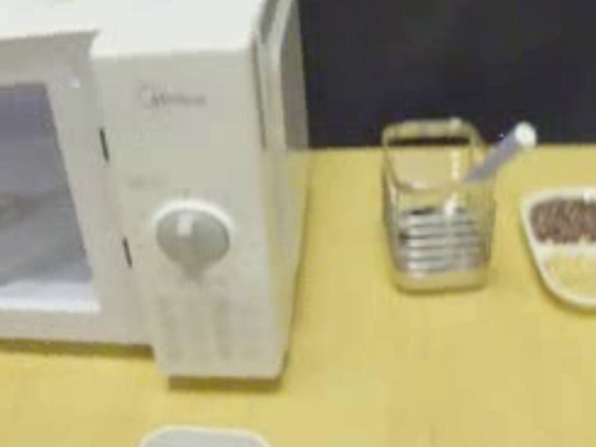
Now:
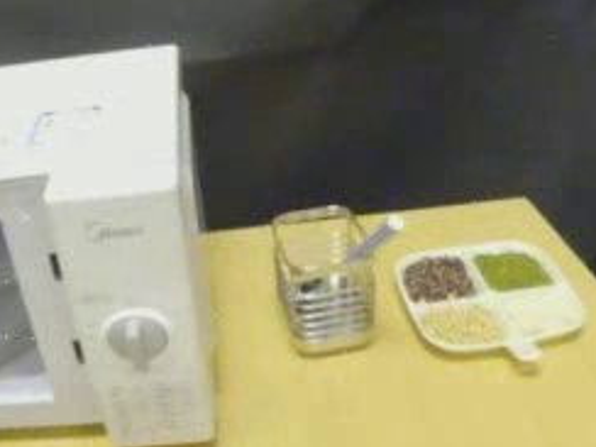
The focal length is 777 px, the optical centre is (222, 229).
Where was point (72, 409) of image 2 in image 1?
[117, 323]
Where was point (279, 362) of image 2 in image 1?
[373, 297]
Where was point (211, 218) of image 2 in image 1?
[317, 133]
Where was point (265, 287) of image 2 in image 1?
[368, 210]
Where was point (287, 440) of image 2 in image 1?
[368, 387]
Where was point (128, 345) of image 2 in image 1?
[179, 245]
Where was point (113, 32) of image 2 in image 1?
out of view
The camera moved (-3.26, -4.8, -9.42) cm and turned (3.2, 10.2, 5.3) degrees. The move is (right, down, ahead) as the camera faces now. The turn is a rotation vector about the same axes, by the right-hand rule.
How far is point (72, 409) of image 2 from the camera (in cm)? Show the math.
Same point in image 1: (117, 323)
Lens distortion: too large to triangulate
Depth ~ 59.4 cm
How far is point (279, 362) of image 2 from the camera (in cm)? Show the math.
Same point in image 1: (373, 297)
Lens distortion: too large to triangulate
Depth ~ 66.6 cm
